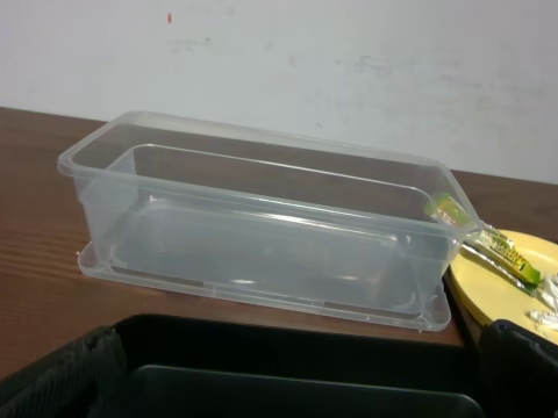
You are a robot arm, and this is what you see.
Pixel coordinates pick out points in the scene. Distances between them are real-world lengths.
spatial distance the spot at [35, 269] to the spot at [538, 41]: 65.7 centimeters
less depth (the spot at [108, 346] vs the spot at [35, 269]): the spot at [108, 346]
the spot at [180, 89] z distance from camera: 57.9 centimeters
